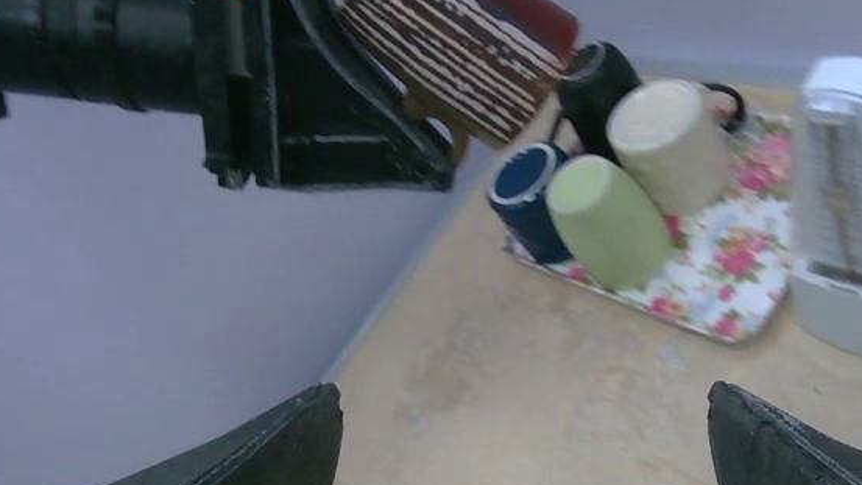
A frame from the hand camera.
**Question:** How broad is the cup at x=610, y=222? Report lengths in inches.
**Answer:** 3.0 in

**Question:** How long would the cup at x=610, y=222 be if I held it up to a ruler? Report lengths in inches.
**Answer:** 4.8 in

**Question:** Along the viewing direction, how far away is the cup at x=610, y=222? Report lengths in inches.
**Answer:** 21.2 in

